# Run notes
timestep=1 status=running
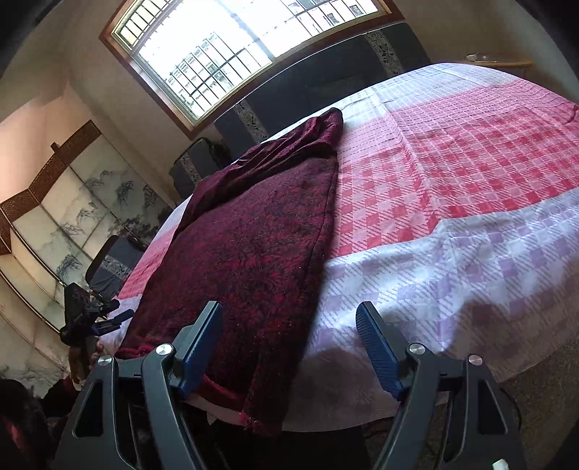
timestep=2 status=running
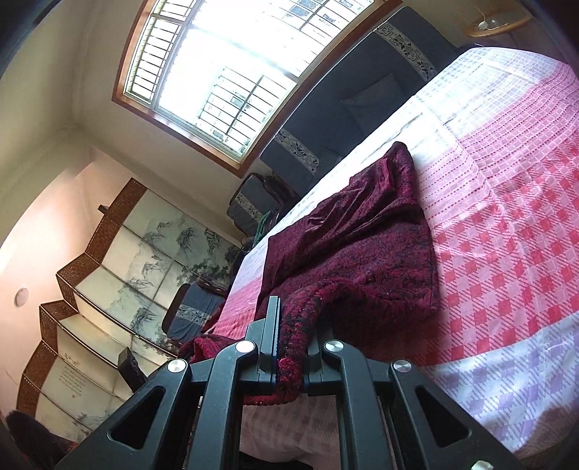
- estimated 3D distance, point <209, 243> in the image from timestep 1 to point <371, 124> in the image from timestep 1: 12.6 inches.
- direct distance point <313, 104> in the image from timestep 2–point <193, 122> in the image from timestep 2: 53.2 inches.
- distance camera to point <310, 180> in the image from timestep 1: 10.5 inches.
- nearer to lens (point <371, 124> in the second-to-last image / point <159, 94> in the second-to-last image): Point <371, 124> in the second-to-last image.
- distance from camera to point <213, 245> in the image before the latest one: 11.4 inches.
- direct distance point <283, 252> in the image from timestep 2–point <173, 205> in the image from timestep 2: 85.6 inches.
